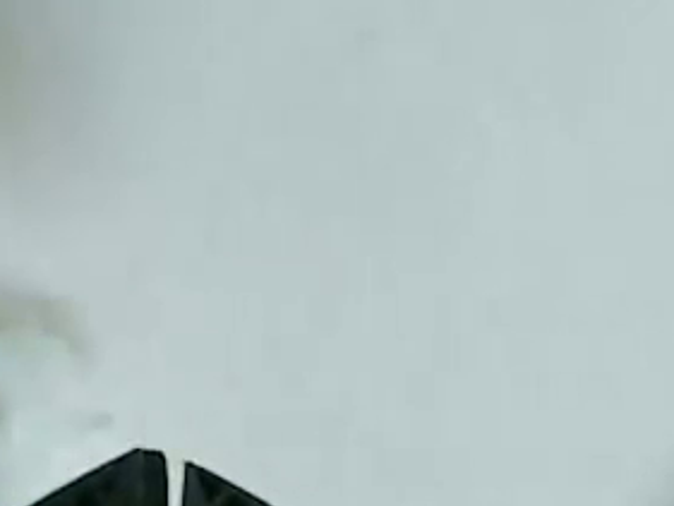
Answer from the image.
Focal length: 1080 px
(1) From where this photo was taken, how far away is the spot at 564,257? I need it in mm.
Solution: 190
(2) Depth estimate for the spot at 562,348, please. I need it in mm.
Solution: 192
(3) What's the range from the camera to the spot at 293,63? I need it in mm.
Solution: 178
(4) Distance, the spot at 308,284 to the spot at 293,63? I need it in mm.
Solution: 36
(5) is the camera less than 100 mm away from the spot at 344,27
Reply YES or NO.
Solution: NO
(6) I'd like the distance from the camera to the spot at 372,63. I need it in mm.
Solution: 180
